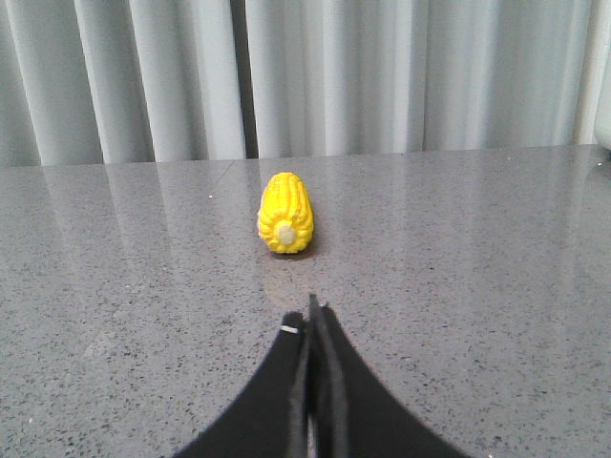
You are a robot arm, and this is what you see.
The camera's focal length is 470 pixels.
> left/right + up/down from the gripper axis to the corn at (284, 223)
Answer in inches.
Left by 0.8 in / down by 2.8 in
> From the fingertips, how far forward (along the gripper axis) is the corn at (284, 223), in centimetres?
About 26.7 cm
